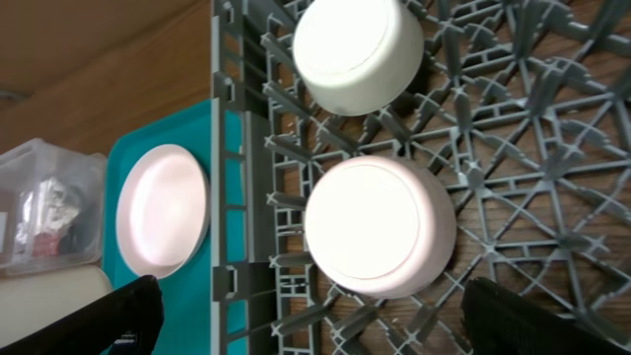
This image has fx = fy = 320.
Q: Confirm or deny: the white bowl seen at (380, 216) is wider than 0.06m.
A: yep
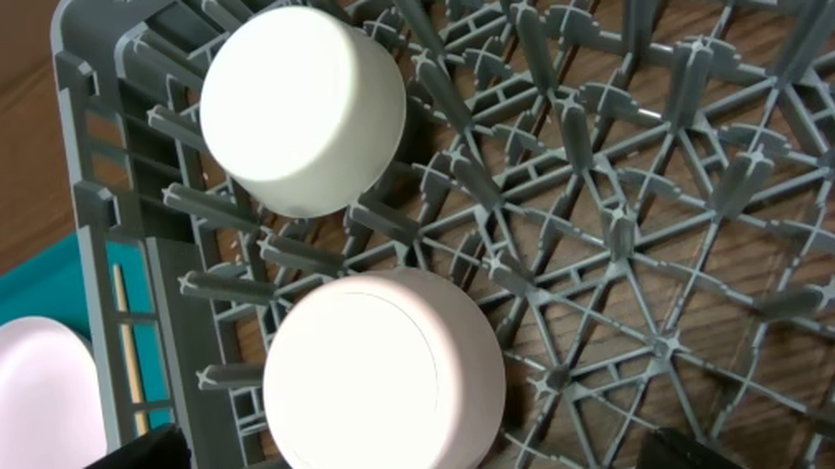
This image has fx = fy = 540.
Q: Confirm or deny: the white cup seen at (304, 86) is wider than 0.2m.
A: nope
